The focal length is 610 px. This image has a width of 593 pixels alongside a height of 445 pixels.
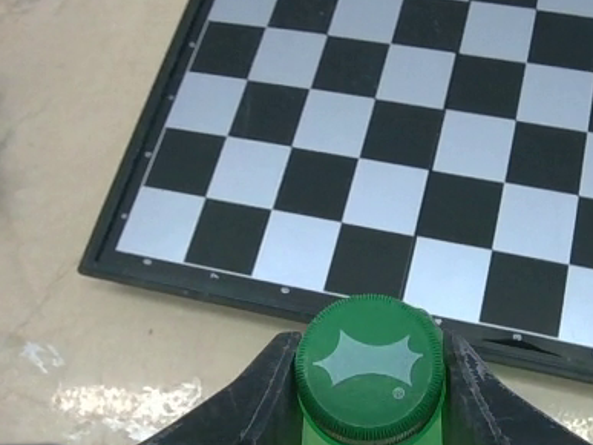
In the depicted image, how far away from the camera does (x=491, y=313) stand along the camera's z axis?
258mm

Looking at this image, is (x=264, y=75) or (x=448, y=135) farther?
(x=264, y=75)

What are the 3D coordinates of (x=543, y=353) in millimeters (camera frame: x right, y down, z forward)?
(107, 57, 247)

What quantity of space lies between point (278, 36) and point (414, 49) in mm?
76

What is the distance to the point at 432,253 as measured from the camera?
27.5 cm

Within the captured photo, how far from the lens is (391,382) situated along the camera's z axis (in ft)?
0.37

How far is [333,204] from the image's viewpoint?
0.30 m

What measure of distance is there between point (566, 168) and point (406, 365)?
204mm

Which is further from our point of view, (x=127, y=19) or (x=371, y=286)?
(x=127, y=19)

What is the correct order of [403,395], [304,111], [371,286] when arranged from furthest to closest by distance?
[304,111] → [371,286] → [403,395]

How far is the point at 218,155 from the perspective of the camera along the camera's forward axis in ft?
1.05

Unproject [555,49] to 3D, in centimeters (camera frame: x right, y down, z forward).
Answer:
(13.5, -9.0, 30.7)

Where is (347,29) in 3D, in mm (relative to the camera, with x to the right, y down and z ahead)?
(28, -104, 338)

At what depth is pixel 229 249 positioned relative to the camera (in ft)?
0.98

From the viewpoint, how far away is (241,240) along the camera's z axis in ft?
0.98

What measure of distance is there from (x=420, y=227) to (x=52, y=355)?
0.20m

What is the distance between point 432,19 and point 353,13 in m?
0.04

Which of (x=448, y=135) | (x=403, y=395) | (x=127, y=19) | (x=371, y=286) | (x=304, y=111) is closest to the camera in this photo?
(x=403, y=395)

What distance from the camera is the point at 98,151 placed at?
0.36m

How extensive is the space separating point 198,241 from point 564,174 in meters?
0.18

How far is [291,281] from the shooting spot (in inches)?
11.19

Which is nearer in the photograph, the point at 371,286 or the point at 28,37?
the point at 371,286

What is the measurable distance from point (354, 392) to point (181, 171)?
227 millimetres
